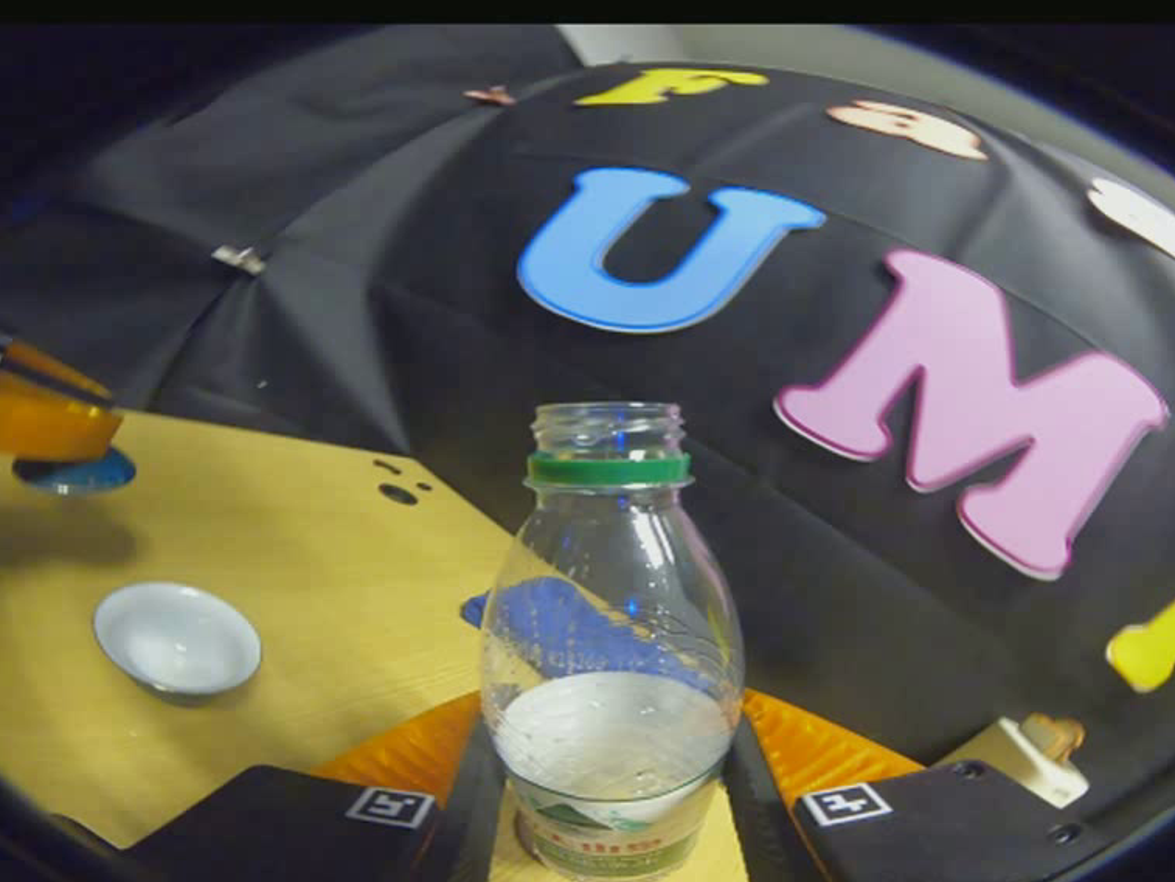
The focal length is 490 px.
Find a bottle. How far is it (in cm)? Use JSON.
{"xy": [612, 621], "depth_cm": 10.1}
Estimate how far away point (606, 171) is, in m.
0.548
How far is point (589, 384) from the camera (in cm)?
59.6
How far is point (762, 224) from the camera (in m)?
0.481
